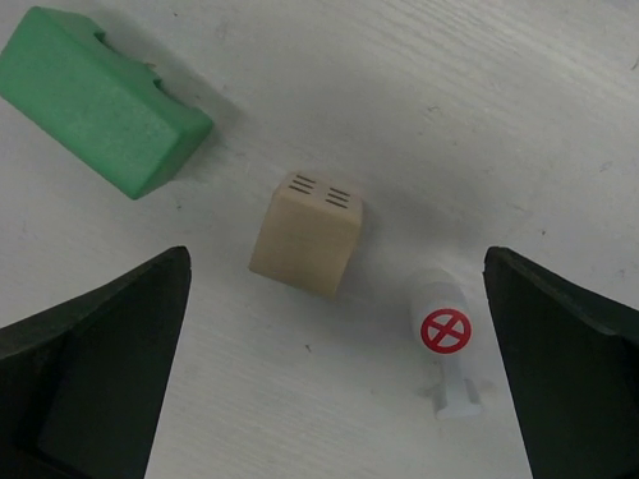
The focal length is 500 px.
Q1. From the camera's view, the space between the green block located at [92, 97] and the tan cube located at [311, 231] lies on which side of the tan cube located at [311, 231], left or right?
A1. left

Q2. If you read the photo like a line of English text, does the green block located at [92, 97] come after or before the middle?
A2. before

